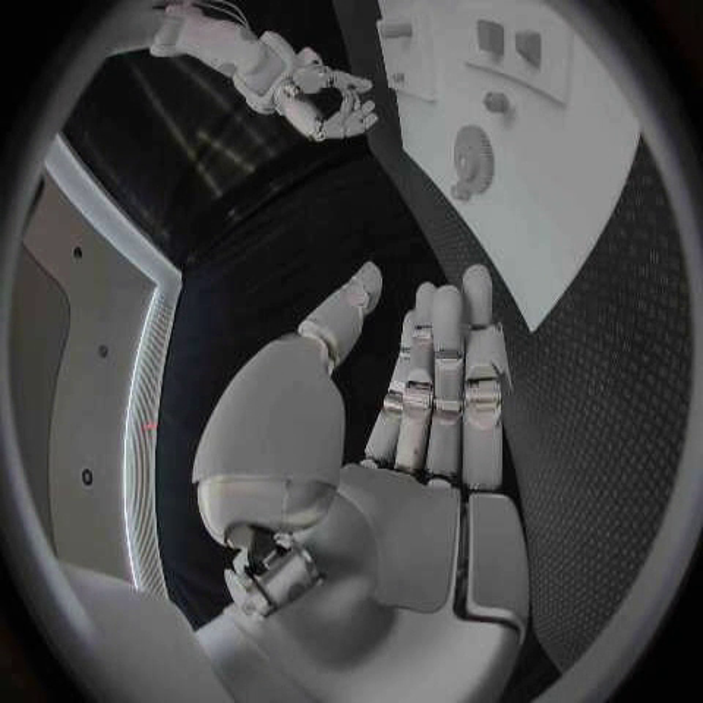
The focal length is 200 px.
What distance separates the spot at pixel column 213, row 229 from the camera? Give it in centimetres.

130.2 centimetres

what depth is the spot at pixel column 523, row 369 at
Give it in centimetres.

19.6 centimetres

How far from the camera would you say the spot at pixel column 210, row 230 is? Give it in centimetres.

129.9 centimetres

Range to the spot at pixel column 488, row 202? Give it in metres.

0.172 metres

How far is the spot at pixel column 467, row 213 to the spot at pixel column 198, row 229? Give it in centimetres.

189.0 centimetres

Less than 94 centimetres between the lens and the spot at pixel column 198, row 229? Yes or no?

No

